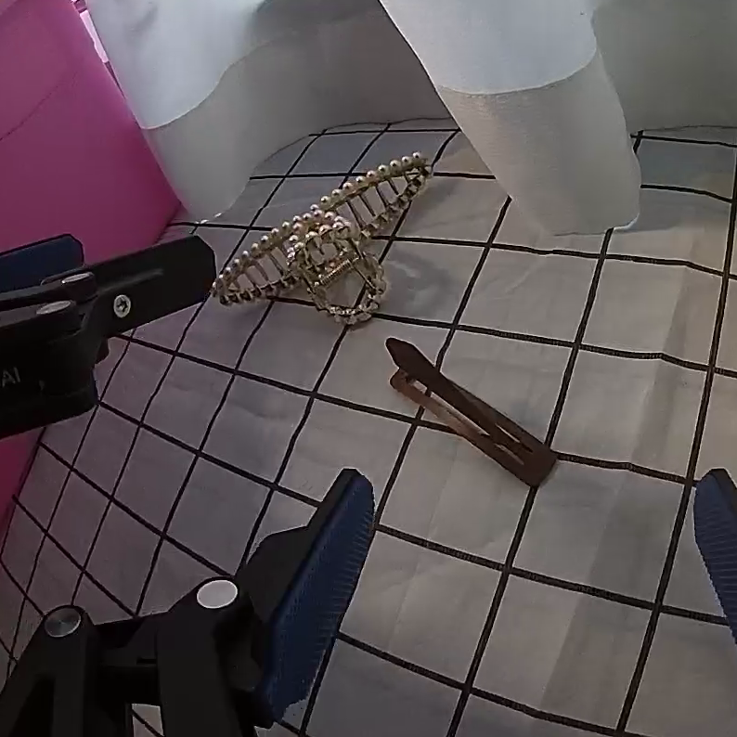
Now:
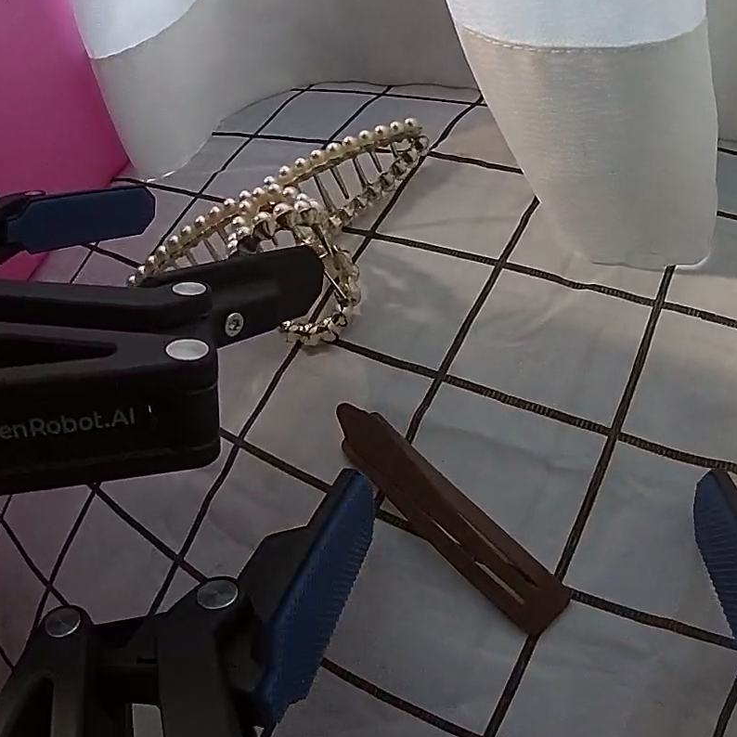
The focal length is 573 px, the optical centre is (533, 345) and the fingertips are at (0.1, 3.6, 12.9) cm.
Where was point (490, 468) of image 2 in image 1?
[495, 380]
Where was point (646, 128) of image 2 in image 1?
[566, 137]
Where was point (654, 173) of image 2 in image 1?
[579, 165]
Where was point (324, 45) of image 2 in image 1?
[332, 98]
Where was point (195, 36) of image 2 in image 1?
[226, 102]
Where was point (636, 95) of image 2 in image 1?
[557, 118]
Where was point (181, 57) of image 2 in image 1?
[217, 120]
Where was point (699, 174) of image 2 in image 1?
[618, 163]
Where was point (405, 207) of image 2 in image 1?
[416, 216]
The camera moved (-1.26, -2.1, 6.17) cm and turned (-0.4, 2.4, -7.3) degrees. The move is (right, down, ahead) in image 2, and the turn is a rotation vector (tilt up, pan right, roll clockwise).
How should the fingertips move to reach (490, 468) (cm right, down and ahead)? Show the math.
Match in image 1: (495, 380)
Lens distortion: small
Without the rotation = (495, 380) rotated by (0.4, -2.4, 7.3) degrees = (467, 369)
Parallax in y = 369 - 468 = -99 px
Pixels from centre = 369 - 345 = 24 px
Depth = (focal length · move down - pixels from centre · move ahead) / parallax = (573 · (-2.1) - 24 · 6.17) / (-99) = (-1203.3 - 148.08) / (-99) = -1351.38 / (-99) = 13.7 cm
Right of the camera = (x - centre x) · depth / focal length = (490 - 533) · 13.7 / 573 = -1.0 cm
Down from the camera = (y - centre y) · depth / focal length = (468 - 345) · 13.7 / 573 = 2.9 cm
From the fingertips = (right, down, depth) - fingertips = (-1.0, 2.9, 13.7) - (0.1, 3.6, 12.9) = (-1.1, -0.7, 0.8) cm
Between the fingers? maybe
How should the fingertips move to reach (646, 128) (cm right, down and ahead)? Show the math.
Match in image 1: (566, 137)
Lens distortion: significant, but it mostly cancels in the depth
Without the rotation = (566, 137) rotated by (0.4, -2.4, 7.3) degrees = (568, 137)
Parallax in x = 568 - 646 = -78 px
Pixels from centre = 568 - 533 = 35 px
Depth = (focal length · move right - pixels from centre · move ahead) / parallax = (573 · (-1.26) - 35 · 6.17) / (-78) = (-721.98 - 215.95) / (-78) = -937.93 / (-78) = 12.0 cm
Right of the camera ≈ 2.5 cm
Down from the camera ≈ -4.9 cm
From the fingertips = (right, down, depth) - fingertips = (2.5, -4.9, 12.0) - (0.1, 3.6, 12.9) = (2.4, -8.5, -0.9) cm
Between the fingers? no
